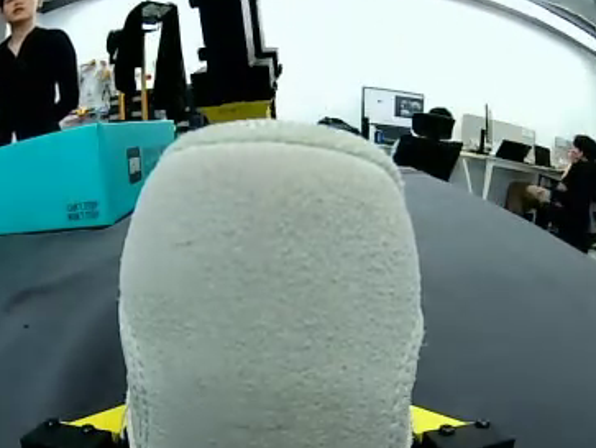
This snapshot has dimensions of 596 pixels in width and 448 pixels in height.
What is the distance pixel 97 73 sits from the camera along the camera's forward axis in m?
2.83

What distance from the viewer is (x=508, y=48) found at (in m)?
2.90

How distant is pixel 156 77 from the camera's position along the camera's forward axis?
217.9cm

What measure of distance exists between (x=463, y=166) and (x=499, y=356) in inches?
123.55

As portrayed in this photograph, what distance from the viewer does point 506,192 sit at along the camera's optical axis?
116.85 inches

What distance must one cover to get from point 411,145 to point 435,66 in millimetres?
1598

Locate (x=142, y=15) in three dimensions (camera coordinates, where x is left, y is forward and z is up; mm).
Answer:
(1013, 1904, 1484)

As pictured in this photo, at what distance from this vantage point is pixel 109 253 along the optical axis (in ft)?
1.05

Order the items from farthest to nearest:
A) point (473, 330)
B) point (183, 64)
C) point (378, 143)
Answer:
point (378, 143) → point (183, 64) → point (473, 330)

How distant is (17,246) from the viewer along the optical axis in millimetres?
344

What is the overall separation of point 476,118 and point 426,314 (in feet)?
11.31

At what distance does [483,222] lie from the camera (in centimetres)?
47.5

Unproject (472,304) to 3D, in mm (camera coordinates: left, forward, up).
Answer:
(-136, 240, -58)

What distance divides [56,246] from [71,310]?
0.18 meters

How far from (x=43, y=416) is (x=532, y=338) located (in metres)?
0.30

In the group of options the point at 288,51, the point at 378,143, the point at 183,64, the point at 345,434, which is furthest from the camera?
the point at 288,51

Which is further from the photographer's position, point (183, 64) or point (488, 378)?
point (183, 64)

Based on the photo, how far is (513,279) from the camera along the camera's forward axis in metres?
0.28

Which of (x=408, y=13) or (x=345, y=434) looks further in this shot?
(x=408, y=13)

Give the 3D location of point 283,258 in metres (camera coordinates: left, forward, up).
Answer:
(0.002, 0.052, -0.005)

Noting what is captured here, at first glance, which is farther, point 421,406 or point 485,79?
point 485,79

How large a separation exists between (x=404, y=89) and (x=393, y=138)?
60.4 centimetres

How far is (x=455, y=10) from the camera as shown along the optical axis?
2824mm
